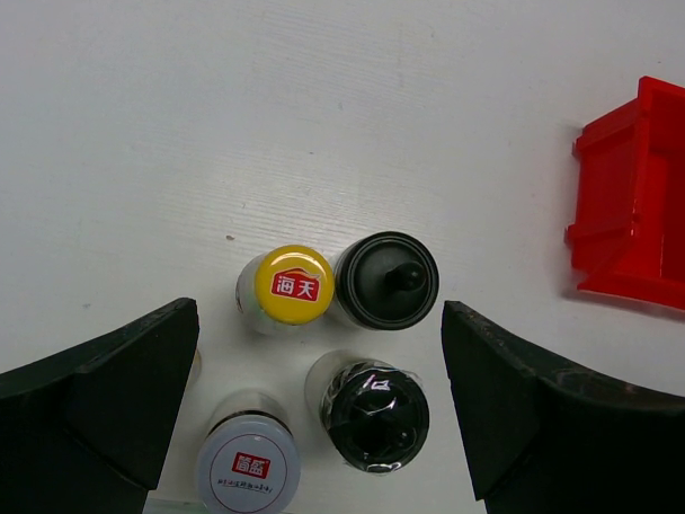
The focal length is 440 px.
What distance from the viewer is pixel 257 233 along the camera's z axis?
14.30 inches

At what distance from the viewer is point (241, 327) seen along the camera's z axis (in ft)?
1.152

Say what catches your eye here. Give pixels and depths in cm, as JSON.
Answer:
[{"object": "silver lid", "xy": [249, 471], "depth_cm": 25.2}, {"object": "yellow cap", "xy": [294, 283], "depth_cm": 17.8}]

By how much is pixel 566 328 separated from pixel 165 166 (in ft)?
1.252

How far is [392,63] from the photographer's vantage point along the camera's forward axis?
0.408 meters

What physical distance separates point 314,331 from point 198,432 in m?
0.118

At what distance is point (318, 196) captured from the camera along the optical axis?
378mm

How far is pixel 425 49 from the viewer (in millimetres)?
417

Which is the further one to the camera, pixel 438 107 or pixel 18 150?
pixel 438 107

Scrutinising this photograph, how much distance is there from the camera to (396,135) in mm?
400

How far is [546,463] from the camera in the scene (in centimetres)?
7.5

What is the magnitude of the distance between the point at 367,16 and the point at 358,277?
0.907 feet

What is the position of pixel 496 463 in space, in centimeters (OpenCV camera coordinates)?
(3.5, 4.6, 9.9)

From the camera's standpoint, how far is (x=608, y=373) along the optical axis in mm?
414

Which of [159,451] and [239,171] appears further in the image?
[239,171]

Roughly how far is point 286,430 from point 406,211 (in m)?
0.211

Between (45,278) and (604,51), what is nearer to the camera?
(45,278)

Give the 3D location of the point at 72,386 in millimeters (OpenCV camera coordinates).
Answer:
(-49, 24, 79)
